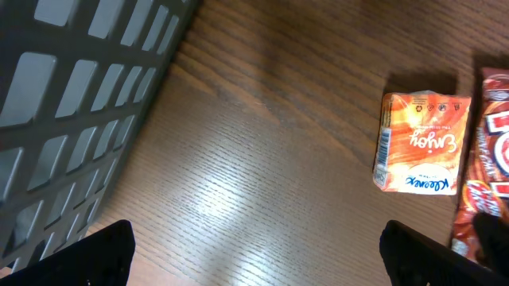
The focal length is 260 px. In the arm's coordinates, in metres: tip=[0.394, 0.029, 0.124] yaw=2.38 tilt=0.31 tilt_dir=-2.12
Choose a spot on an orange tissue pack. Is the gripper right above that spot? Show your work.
Orange tissue pack: pixel (425, 115)
Going straight down, the gripper lands at: (265, 159)
Error right in the picture ≈ 0.116 m
Error up in the picture ≈ 0.041 m
Picture right, in the arm's axes = (cos(yaw), sin(yaw)) = (cos(2.38), sin(2.38)) = (-0.724, 0.690)
Picture up, in the arm's axes = (-sin(yaw), cos(yaw)) = (-0.690, -0.724)
Move = error right · picture right + error up · picture up = 0.116 · (-0.724, 0.690) + 0.041 · (-0.690, -0.724) = (-0.112, 0.050) m
Target = tip + move = (0.394, 0.029) + (-0.112, 0.050) = (0.282, 0.079) m
Length of the move = √((-0.112)² + 0.050²) = 0.123 m
Lined up (within 0.02 m)? 0.123 ≥ 0.02, so no
